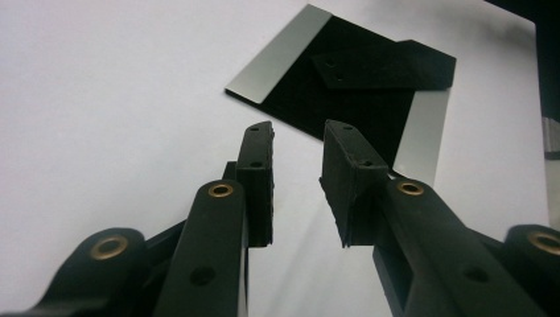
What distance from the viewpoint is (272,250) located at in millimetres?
152

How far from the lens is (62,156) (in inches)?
6.38

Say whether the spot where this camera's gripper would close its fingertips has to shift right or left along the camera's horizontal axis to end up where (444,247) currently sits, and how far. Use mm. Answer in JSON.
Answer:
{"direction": "right", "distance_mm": 23}

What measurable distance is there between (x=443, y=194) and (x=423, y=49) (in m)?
0.16

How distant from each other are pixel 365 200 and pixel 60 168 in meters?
0.17

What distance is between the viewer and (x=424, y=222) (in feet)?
0.21

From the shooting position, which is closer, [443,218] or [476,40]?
[443,218]

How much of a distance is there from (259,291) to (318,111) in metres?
0.13

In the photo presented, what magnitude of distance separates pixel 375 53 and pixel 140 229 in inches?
9.10

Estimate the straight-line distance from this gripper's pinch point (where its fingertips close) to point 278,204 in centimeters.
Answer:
6.3

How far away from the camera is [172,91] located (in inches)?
8.00

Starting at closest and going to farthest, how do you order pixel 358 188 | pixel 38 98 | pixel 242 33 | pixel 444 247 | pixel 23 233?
pixel 444 247 → pixel 358 188 → pixel 23 233 → pixel 38 98 → pixel 242 33

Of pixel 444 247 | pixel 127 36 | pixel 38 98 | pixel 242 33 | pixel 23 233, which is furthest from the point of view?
pixel 242 33

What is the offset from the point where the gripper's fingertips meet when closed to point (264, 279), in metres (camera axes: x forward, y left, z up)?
(0.032, 0.018, -0.059)

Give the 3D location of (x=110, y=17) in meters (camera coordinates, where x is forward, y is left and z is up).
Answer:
(0.236, 0.141, 0.117)

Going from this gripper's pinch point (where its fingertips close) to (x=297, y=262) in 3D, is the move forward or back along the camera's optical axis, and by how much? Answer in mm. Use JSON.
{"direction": "forward", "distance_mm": 40}

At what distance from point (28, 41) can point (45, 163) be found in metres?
0.11

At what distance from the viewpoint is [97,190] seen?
154 mm

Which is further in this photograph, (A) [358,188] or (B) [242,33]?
(B) [242,33]

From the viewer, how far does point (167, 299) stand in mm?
47

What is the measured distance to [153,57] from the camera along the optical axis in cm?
22.0

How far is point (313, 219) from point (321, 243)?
0.047 ft

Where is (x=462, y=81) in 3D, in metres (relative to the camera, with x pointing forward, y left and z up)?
(0.272, -0.174, 0.074)

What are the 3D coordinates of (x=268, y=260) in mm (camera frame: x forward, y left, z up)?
(149, 6, -53)

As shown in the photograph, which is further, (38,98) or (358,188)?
(38,98)

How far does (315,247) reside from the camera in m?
0.16

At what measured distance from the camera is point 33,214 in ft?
0.47
